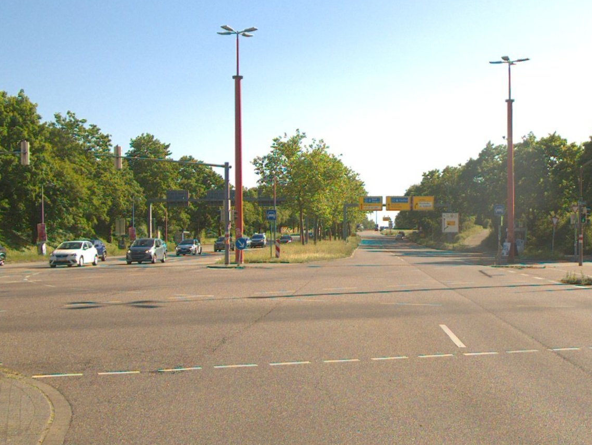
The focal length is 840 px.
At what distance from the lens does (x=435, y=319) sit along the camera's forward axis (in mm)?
16007

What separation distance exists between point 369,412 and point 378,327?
7.00 m

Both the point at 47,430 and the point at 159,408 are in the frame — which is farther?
the point at 159,408

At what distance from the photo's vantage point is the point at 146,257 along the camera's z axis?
167 ft

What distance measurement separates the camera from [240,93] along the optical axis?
159 ft

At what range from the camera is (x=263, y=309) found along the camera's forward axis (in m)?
18.3

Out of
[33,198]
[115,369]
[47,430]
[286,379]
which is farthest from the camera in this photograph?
[33,198]

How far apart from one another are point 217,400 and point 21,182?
6823 cm

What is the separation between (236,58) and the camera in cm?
4838

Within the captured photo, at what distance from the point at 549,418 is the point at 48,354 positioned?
7.00 metres

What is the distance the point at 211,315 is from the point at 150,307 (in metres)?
2.64

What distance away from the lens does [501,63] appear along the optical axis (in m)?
54.7

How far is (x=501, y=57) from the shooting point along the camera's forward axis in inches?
2101

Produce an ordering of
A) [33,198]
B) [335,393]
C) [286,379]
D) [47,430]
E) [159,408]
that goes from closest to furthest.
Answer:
[47,430]
[159,408]
[335,393]
[286,379]
[33,198]

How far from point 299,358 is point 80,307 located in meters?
9.28

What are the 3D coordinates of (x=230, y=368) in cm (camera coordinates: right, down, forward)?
(-79, 169, 1033)

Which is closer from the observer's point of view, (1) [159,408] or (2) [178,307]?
(1) [159,408]

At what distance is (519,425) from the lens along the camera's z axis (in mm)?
7013

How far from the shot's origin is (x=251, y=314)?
56.1ft

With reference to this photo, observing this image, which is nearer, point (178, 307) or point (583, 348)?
point (583, 348)

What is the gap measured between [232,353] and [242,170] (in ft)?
122

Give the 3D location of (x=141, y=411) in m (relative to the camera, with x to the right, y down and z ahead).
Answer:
(-1.39, 1.64, 7.78)

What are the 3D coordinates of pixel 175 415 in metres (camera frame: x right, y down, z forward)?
(-1.06, 1.64, 7.60)
